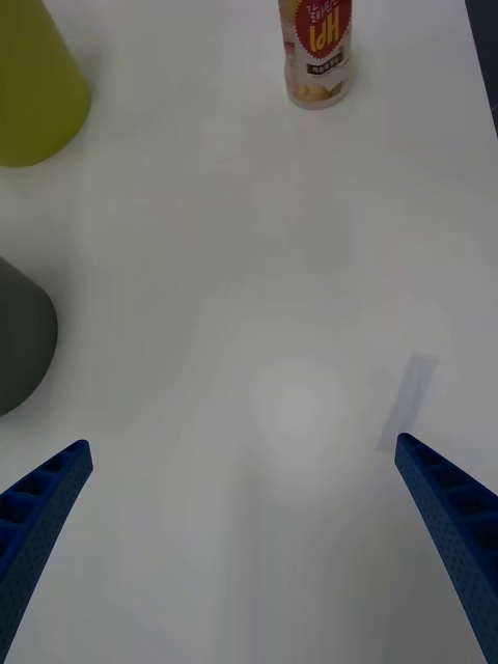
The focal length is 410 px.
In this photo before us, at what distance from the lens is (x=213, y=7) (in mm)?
501

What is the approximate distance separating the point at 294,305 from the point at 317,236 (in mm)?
72

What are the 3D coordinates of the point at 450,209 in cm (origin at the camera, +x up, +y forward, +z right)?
(11.2, 36.1, 18.1)

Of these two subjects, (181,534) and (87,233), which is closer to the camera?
(181,534)

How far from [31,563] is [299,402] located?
24.8 cm

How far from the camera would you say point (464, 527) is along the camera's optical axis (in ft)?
0.351

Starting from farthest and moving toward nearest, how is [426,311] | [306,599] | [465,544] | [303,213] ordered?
[303,213] → [426,311] → [306,599] → [465,544]

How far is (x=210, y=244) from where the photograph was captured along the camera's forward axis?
1.321ft

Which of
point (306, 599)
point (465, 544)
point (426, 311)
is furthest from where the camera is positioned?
point (426, 311)

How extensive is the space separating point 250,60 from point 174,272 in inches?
10.61

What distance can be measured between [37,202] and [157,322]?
22.5 cm

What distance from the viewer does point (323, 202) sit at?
15.30 inches

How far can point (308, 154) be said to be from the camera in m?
0.408

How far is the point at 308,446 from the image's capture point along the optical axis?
12.79 inches

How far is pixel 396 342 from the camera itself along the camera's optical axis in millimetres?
335

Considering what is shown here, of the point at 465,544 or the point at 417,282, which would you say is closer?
the point at 465,544

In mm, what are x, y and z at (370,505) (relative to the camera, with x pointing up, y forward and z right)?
(-127, 301, 92)

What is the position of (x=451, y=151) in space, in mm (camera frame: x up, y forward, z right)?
(170, 378, 191)

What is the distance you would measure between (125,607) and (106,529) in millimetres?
59

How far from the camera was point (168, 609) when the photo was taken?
0.305 metres

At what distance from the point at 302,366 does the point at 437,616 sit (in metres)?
0.196

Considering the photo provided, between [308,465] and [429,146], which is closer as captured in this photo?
[308,465]

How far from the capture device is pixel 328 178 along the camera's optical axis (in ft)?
1.296
